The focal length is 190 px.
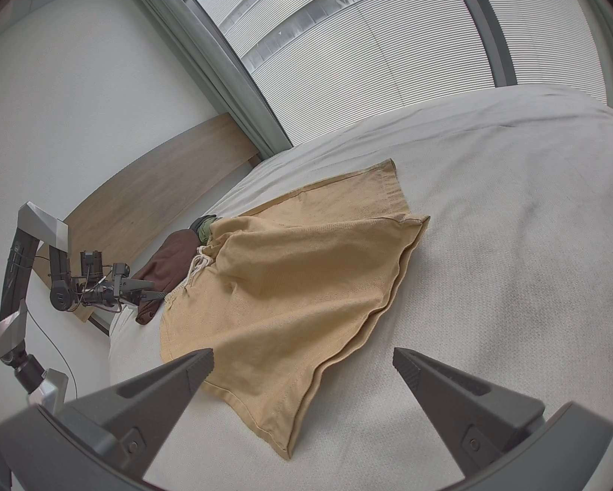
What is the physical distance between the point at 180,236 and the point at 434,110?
979 mm

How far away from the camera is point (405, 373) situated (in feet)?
0.24

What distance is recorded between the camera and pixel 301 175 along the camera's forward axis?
1.839 ft

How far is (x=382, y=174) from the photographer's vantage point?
0.32m

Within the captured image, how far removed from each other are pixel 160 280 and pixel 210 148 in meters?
1.00

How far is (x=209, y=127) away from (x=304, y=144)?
0.66m

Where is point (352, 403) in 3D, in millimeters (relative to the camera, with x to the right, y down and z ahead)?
(32, 107, 107)

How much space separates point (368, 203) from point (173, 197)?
1062 mm

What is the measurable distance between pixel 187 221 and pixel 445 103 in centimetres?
134.8

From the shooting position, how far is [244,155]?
4.237 ft

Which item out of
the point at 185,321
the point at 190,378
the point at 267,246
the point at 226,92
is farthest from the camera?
the point at 226,92

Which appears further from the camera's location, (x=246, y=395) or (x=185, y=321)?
(x=185, y=321)

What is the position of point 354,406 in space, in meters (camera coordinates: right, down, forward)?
(0.033, 0.108, 0.104)

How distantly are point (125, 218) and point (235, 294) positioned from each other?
36.47 inches

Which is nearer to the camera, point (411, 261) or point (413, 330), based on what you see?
point (413, 330)

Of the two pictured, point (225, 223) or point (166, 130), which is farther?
point (166, 130)

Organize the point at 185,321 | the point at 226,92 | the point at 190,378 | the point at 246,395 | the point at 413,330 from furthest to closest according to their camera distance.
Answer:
1. the point at 226,92
2. the point at 185,321
3. the point at 246,395
4. the point at 413,330
5. the point at 190,378

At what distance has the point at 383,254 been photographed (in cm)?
17.4

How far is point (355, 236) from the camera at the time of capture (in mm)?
188

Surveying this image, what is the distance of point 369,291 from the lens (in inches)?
6.55

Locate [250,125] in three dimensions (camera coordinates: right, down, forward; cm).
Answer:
(-39.0, -85.1, 122.2)

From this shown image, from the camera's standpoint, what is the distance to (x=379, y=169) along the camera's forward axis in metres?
0.33

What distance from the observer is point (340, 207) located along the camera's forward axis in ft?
1.00
